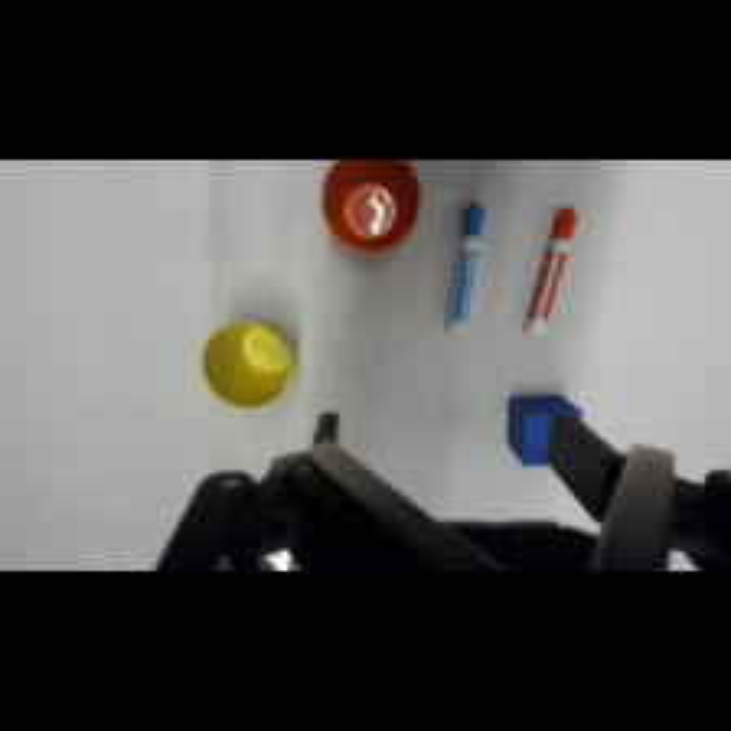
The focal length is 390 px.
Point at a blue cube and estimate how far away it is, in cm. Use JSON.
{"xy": [530, 419], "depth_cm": 38.2}
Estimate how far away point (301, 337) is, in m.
0.418
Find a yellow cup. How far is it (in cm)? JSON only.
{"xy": [246, 363], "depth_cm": 41.8}
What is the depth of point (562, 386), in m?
0.428
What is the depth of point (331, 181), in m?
0.344
